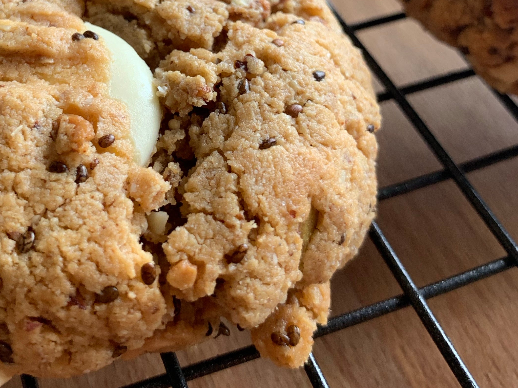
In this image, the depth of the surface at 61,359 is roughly 11.6 cm.
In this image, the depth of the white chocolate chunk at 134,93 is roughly 12.3 cm.
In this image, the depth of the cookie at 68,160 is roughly 11.6 cm.
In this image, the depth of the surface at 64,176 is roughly 11.5 cm.
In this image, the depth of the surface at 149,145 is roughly 12.1 cm.
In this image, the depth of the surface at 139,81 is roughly 12.4 cm.
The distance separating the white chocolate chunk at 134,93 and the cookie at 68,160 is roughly 1.3 cm.
